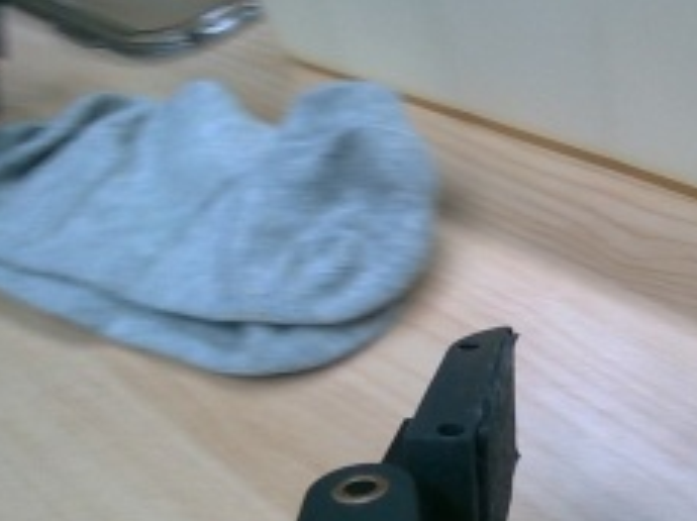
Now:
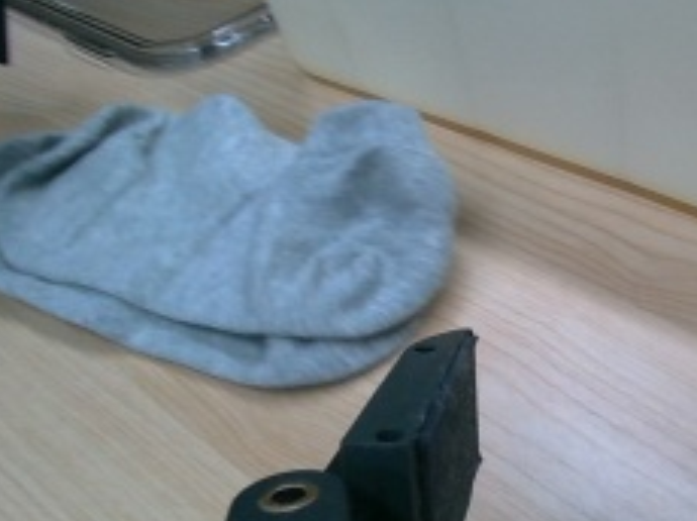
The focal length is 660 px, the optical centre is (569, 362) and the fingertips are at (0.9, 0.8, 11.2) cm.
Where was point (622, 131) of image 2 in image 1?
[605, 107]
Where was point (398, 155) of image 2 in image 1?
[376, 136]
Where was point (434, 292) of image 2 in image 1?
[415, 276]
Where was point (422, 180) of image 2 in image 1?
[400, 161]
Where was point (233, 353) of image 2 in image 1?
[210, 341]
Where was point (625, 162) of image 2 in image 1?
[614, 141]
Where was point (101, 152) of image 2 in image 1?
[81, 142]
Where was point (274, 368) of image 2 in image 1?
[251, 355]
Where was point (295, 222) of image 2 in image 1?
[273, 207]
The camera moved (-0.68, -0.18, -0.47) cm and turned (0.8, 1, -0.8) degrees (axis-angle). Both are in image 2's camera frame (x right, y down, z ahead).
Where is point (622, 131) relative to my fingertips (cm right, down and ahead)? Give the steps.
Same point in image 1: (605, 107)
Lens distortion: small
Without the rotation = (605, 107) rotated by (-0.8, -1, 0.8) degrees = (597, 118)
Disparity in x = 597 − 622 = -25 px
Pixels from centre = 597 − 569 = 28 px
Depth = (focal length × move right − pixels from centre × move ahead) / disparity = (660 × (-0.68) − 28 × (-0.47)) / (-25) = (-448.8 − (-13.16)) / (-25) = -435.64 / (-25) = 17.4 cm
Right of the camera = (x − centre x) × depth / focal length = (622 − 569) × 17.4 / 660 = 1.4 cm
Down from the camera = (y − centre y) × depth / focal length = (131 − 362) × 17.4 / 660 = -6.1 cm
From the fingertips = (right, down, depth) − fingertips = (1.4, -6.1, 17.4) − (0.9, 0.8, 11.2) = (0.5, -6.9, 6.2) cm
If I closed now, would that point be between the fingertips? no
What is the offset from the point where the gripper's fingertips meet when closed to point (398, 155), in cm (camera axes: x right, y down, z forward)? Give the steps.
Same point in image 1: (376, 136)
Lens distortion: small
Without the rotation = (376, 136) rotated by (-0.8, -1, 0.8) degrees = (367, 142)
Disparity in x = 367 − 398 = -31 px
Pixels from centre = 367 − 569 = -202 px
Depth = (focal length × move right − pixels from centre × move ahead) / disparity = (660 × (-0.68) − (-202) × (-0.47)) / (-31) = (-448.8 − 94.94) / (-31) = -543.74 / (-31) = 17.5 cm
Right of the camera = (x − centre x) × depth / focal length = (398 − 569) × 17.5 / 660 = -4.5 cm
Down from the camera = (y − centre y) × depth / focal length = (155 − 362) × 17.5 / 660 = -5.5 cm
From the fingertips = (right, down, depth) − fingertips = (-4.5, -5.5, 17.5) − (0.9, 0.8, 11.2) = (-5.4, -6.3, 6.3) cm
If I closed now, would that point be between the fingertips? no
